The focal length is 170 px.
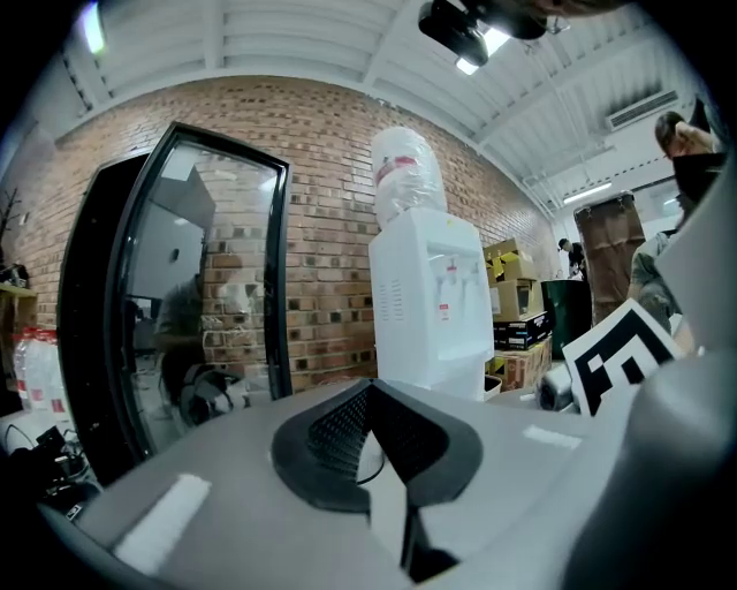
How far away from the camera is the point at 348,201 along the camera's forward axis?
0.803 meters

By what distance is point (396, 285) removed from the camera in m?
0.483

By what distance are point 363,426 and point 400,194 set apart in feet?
1.888

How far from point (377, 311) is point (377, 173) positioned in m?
0.529

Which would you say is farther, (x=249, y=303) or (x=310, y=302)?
(x=310, y=302)

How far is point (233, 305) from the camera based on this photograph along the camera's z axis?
0.333m

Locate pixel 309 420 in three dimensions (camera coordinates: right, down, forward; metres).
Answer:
(-0.024, 0.052, 0.060)

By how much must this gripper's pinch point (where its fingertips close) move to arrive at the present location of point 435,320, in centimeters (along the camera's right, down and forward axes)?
(16.3, 1.3, 30.9)

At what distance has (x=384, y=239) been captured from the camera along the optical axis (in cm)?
53.3

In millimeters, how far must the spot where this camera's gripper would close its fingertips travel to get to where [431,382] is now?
320

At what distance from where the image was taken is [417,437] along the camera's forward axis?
64mm

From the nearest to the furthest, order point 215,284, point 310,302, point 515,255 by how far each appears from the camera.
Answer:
1. point 215,284
2. point 310,302
3. point 515,255

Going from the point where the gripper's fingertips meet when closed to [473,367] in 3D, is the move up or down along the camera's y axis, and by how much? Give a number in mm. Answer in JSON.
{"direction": "down", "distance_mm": 148}

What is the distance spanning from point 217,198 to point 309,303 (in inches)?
18.59

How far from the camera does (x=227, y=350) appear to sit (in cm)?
32.9

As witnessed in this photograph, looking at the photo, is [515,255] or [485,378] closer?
[485,378]

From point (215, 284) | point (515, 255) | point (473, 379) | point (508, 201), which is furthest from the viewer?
point (508, 201)

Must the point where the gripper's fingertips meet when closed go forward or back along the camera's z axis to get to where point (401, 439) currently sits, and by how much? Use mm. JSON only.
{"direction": "back", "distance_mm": 36}

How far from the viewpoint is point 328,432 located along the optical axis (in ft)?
0.216

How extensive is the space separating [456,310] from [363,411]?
441 mm

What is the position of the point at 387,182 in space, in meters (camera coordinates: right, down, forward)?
(0.066, -0.384, 0.535)

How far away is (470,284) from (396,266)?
9.35 inches

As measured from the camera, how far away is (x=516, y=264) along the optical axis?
0.762 m

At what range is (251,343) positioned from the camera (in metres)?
0.345

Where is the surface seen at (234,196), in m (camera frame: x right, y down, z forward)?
(-0.329, -0.241, 0.332)

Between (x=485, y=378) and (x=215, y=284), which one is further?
(x=485, y=378)

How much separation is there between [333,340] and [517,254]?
1.033 m
